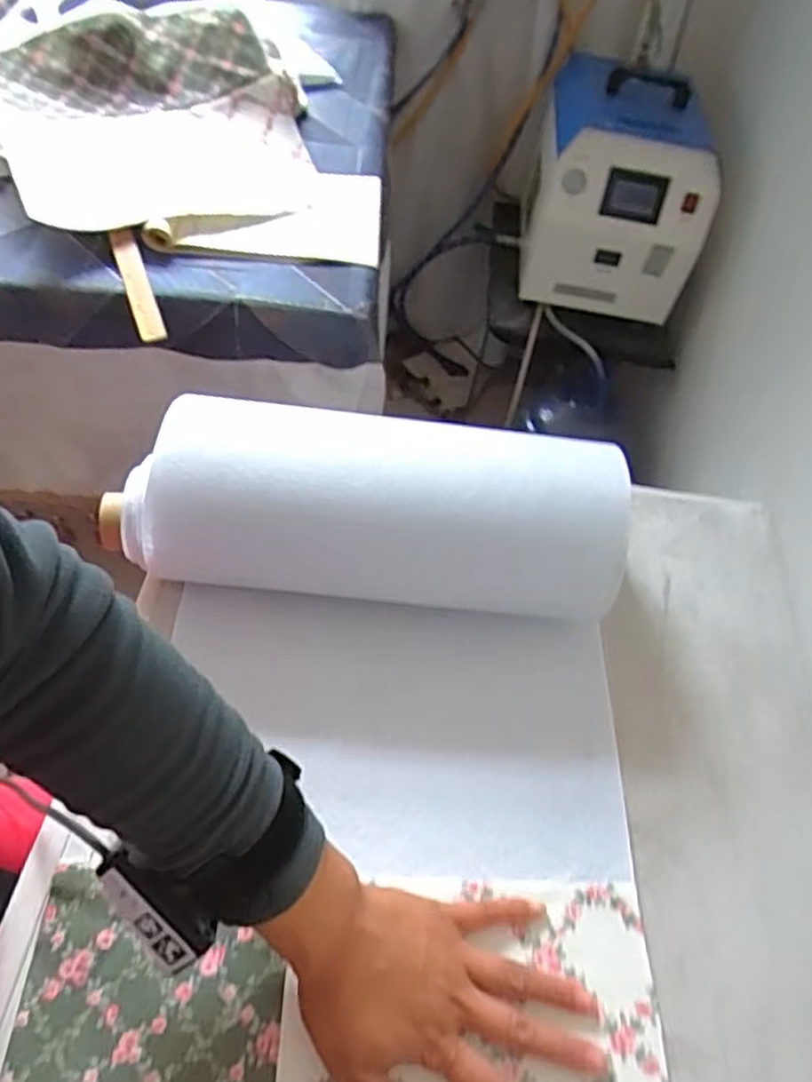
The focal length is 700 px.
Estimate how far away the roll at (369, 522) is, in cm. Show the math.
Endpoints: (102, 498), (625, 559)
True span ~ 38.5 cm
Span in pixels = sqrt((625 - 102)**2 + (559 - 498)**2) = 527 px
Distance from the camera = focal length * true span / span in pixels = 700 * 38.5 / 527 = 51.1 cm
